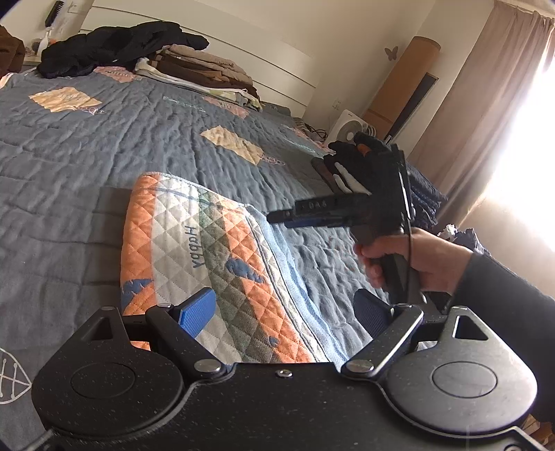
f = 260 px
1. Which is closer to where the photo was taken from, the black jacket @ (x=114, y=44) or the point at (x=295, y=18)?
the black jacket @ (x=114, y=44)
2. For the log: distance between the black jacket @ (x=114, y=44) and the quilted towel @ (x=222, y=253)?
120.3 centimetres
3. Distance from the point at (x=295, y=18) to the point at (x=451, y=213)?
161.3 centimetres
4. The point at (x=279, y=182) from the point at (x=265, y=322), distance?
44.2 centimetres
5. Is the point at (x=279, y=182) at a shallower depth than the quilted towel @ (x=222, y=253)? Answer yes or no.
no
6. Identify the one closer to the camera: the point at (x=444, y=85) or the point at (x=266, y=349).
the point at (x=266, y=349)
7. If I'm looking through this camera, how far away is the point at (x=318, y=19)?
138.3 centimetres
